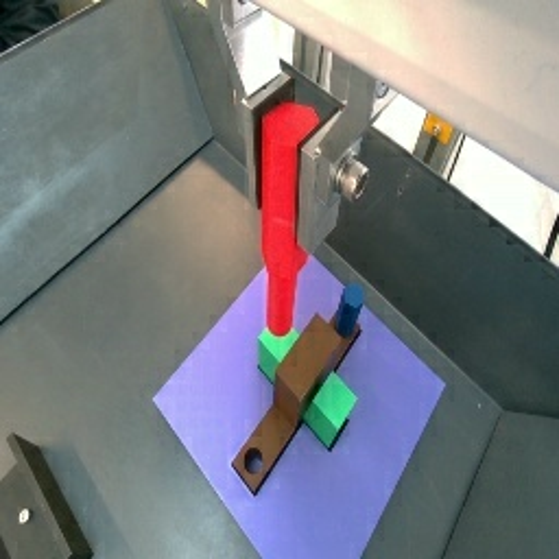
What's the depth of the spot at pixel [540, 49] in this frame?
(A) 4 inches
(B) 1 inch
(C) 2 inches
=> (C)
What's the depth of the board at [208, 391] in this frame?
(A) 15 inches
(B) 8 inches
=> (A)
What's the depth of the blue peg at [350, 308] in this frame?
(A) 29 inches
(B) 14 inches
=> (B)
What's the depth of the spot at pixel [391, 36] in this frame?
(A) 11 inches
(B) 21 inches
(C) 3 inches
(D) 5 inches
=> (C)
What's the depth of the spot at pixel [531, 483] in this frame?
(A) 9 inches
(B) 13 inches
=> (B)
What's the depth of the spot at pixel [14, 411] in this frame?
(A) 16 inches
(B) 9 inches
=> (A)
Estimate the camera's range to the spot at pixel [99, 247].
(A) 69 inches
(B) 20 inches
(C) 37 inches
(D) 127 inches
=> (B)
Need depth of the spot at pixel [512, 540] from the camera.
(A) 13 inches
(B) 6 inches
(C) 18 inches
(D) 9 inches
=> (A)
